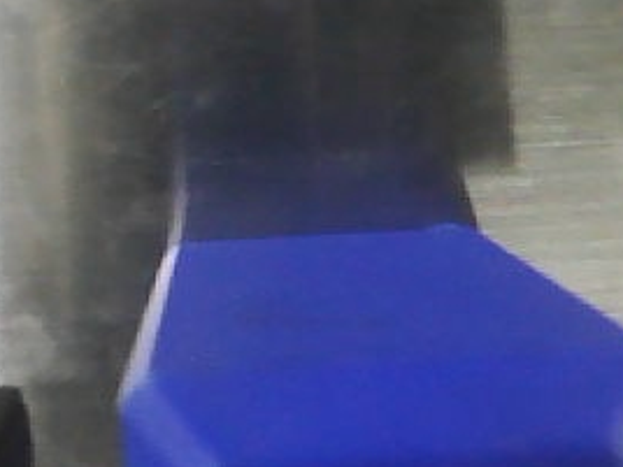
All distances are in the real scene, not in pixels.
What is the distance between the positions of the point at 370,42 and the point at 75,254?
49 millimetres

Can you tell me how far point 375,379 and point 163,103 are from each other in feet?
0.238

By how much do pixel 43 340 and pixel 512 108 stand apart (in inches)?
2.79

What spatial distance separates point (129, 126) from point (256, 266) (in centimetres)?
3.2

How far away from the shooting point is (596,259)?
160 millimetres

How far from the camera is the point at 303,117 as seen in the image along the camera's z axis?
154 millimetres

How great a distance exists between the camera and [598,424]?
0.086 meters

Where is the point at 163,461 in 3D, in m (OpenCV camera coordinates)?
(-0.011, 0.017, 0.086)

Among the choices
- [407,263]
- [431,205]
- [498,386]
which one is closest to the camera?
[498,386]

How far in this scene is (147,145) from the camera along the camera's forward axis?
0.500ft

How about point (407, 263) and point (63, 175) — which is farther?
point (63, 175)

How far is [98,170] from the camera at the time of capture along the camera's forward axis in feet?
0.498

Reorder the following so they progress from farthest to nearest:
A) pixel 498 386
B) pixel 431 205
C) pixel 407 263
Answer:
1. pixel 431 205
2. pixel 407 263
3. pixel 498 386

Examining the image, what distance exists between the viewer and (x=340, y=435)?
8.5cm

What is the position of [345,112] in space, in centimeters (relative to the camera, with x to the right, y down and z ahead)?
(0.5, -1.6, 15.5)

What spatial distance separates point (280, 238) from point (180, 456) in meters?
0.066

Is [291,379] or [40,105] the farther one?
[40,105]

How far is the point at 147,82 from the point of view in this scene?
0.495 ft

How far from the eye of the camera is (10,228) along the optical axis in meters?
0.151

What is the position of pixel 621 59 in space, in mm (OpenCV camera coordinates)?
(42, -24, 156)

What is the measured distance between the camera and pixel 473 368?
0.090 metres

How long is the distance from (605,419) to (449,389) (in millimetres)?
12

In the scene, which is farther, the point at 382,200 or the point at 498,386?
the point at 382,200
